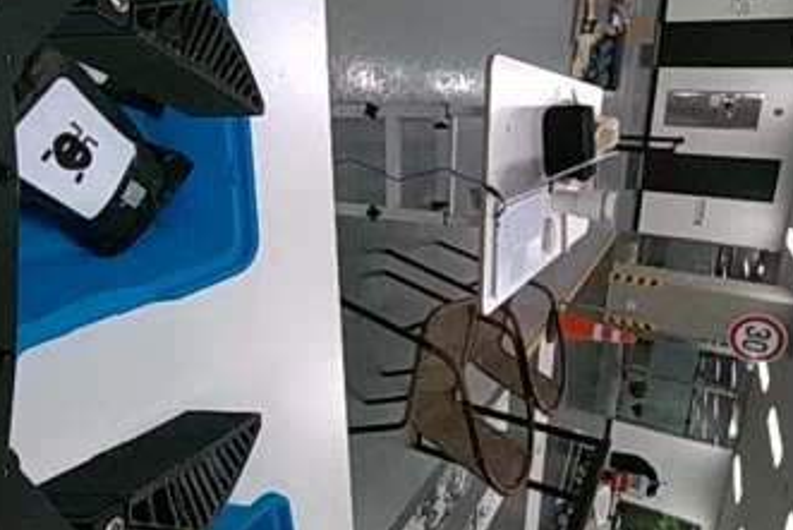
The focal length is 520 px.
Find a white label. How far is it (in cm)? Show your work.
Location: (77, 154)
Opposite edges: (29, 113), (112, 196)
Span in the image = sqrt((112 - 29)^2 + (196 - 113)^2) = 117 px
Real span: about 6.3 cm
Distance from the camera = focal length * real span / span in the image = 520 * 6.3 / 117 = 28.0 cm
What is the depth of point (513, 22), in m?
3.086
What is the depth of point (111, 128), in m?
0.312
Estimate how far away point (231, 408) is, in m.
0.485
